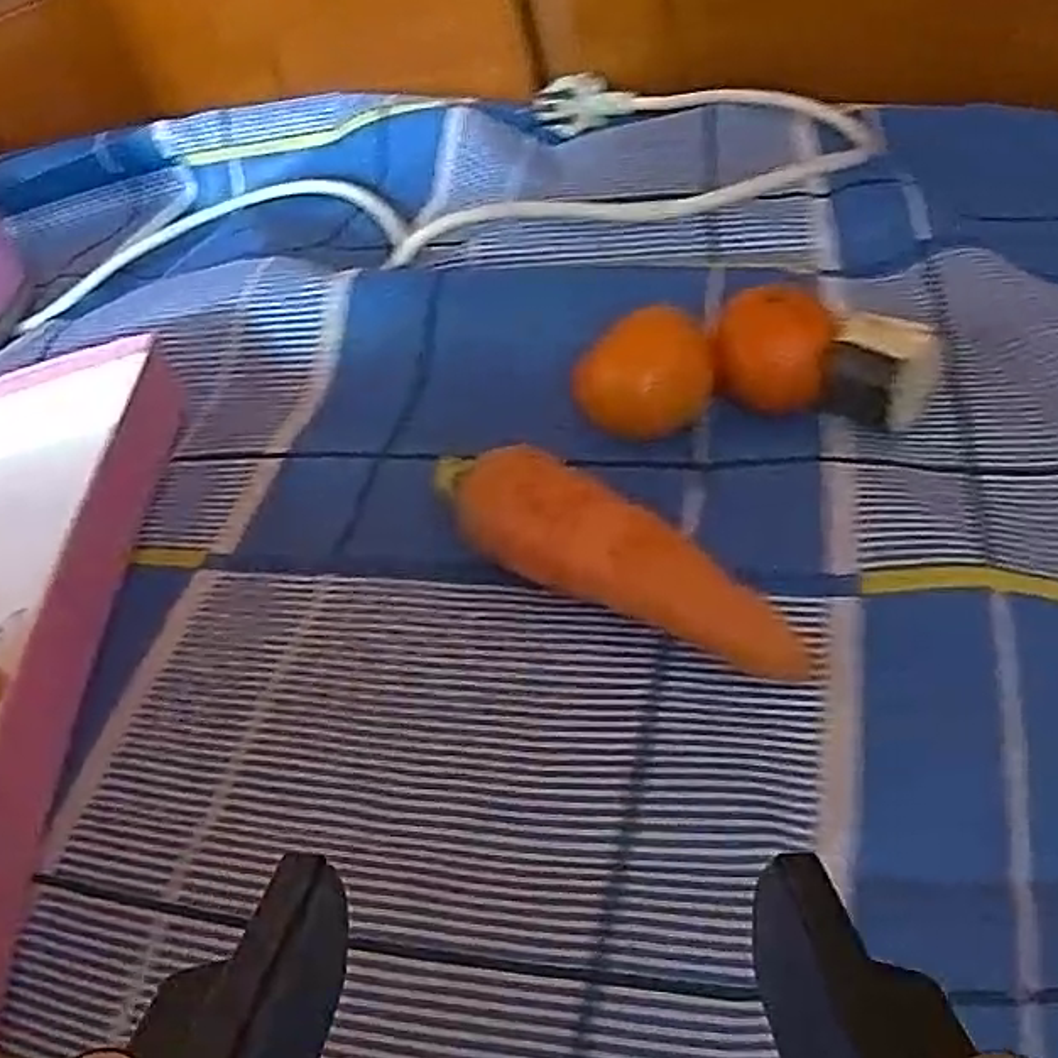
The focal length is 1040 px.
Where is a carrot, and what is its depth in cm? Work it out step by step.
Position in the image: (546, 521)
Opposite edges: (605, 608), (655, 515)
Size in pixels = √((655 - 605)² + (608 - 515)²) = 106 px
Real size ≈ 2.4 cm
Distance = focal length · real size / size in pixels = 1040 · 2.4 / 106 = 23.5 cm
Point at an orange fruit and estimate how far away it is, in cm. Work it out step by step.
Position in the image: (639, 384)
Opposite edges: (598, 427), (699, 326)
Size in pixels = √((699 - 598)² + (427 - 326)²) = 143 px
Real size ≈ 4.0 cm
Distance = focal length · real size / size in pixels = 1040 · 4.0 / 143 = 29.1 cm
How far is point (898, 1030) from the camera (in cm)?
8.2
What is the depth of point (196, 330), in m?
0.366
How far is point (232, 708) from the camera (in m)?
0.244
